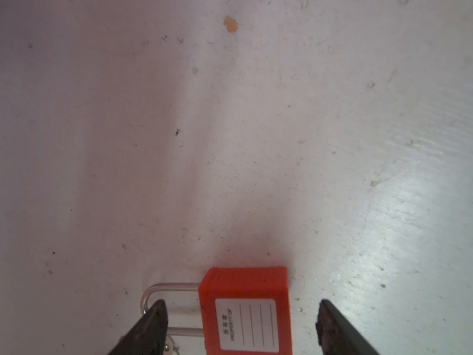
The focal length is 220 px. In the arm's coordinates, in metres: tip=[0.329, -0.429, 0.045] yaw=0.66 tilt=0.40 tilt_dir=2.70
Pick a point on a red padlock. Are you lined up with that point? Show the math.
Red padlock: at (245, 313)
Where the gripper would land: (244, 298)
Gap right in the picture ≈ 0.000 m
Gap up in the picture ≈ -0.008 m
Picture right, in the arm's axes = (cos(yaw), sin(yaw)) = (cos(0.66), sin(0.66)) = (0.790, 0.613)
Picture up, in the arm's axes = (-sin(yaw), cos(yaw)) = (-0.613, 0.790)
Move = gap right × picture right + gap up × picture up = 0.000 × (0.790, 0.613) + (-0.008) × (-0.613, 0.790) = (0.005, -0.006) m
New position = tip + move = (0.329, -0.429) + (0.005, -0.006) = (0.334, -0.435) m
Length of the move = √(0.005² + (-0.006)²) = 0.008 m
Lined up (within 0.02 m)? 0.008 < 0.02, so yes
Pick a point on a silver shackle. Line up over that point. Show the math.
Silver shackle: at (165, 286)
Where the gripper would land: (244, 298)
Gap right in the picture ≈ -0.054 m
Gap up in the picture ≈ -0.010 m (measured in the arm's xy plane; from this camera angle, the point appears above the landing spot)
Picture right, in the arm's axes = (cos(yaw), sin(yaw)) = (cos(0.66), sin(0.66)) = (0.790, 0.613)
Picture up, in the arm's axes = (-sin(yaw), cos(yaw)) = (-0.613, 0.790)
Move = gap right × picture right + gap up × picture up = -0.054 × (0.790, 0.613) + (-0.010) × (-0.613, 0.790) = (-0.037, -0.041) m
New position = tip + move = (0.329, -0.429) + (-0.037, -0.041) = (0.292, -0.470) m
Length of the move = √((-0.037)² + (-0.041)²) = 0.055 m
Lined up before the move (within 0.02 m)? 0.055 ≥ 0.02, so no
